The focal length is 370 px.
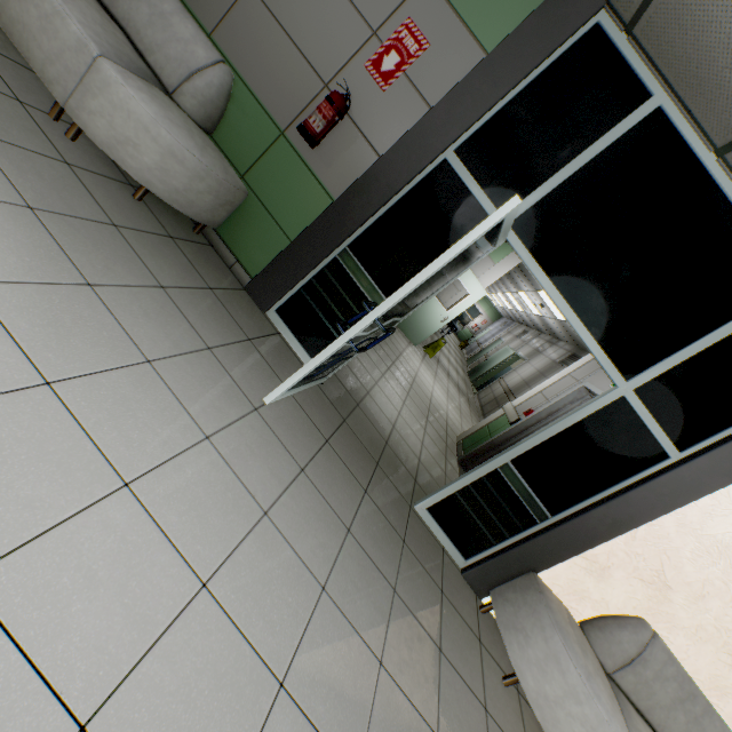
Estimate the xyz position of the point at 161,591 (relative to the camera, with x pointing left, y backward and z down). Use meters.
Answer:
(0.73, -1.31, 0.81)

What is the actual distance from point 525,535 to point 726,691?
2.01 meters

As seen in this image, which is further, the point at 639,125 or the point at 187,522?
the point at 639,125

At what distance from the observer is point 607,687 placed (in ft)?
8.75

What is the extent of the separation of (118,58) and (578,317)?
12.3ft

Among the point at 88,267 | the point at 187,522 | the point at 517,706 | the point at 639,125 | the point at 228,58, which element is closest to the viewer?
the point at 187,522

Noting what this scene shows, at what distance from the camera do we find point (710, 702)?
122 inches

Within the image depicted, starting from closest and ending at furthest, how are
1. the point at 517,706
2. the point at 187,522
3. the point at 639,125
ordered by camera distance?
the point at 187,522 → the point at 639,125 → the point at 517,706

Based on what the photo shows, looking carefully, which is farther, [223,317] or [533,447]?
[533,447]

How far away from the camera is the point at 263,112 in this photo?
3.06m

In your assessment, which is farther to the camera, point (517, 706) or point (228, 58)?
point (228, 58)

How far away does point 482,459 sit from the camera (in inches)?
218

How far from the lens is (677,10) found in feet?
6.71

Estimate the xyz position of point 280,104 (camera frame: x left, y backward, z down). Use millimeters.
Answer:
(702, -3016, -2153)

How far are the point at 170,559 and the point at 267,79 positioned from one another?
11.4 feet

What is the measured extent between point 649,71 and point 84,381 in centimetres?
382

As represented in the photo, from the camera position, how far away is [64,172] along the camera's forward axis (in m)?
2.29

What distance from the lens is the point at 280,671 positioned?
1.48 m

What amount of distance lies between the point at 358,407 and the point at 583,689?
2.71m

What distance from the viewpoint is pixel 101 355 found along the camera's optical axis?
1.70 m

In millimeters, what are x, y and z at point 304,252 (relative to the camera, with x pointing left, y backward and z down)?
(530, -3172, -986)

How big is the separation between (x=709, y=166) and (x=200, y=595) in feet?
12.7

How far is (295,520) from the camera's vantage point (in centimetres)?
207
